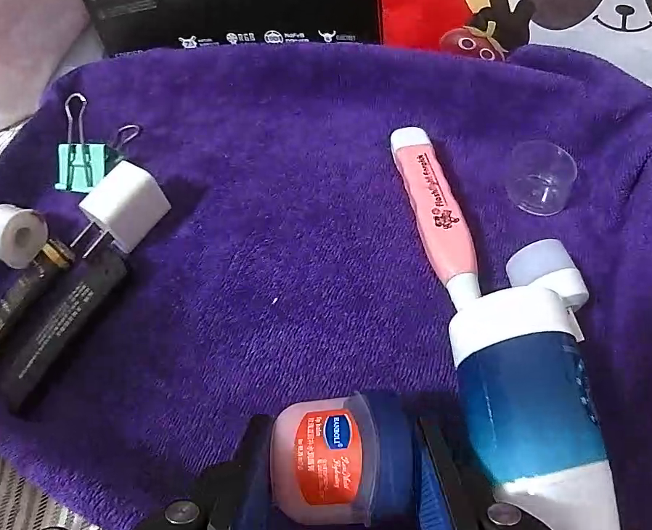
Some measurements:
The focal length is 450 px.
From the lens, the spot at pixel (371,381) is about 5.4 inches away.
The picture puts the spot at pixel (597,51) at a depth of 6.3 inches.
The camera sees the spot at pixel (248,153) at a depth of 8.1 inches.
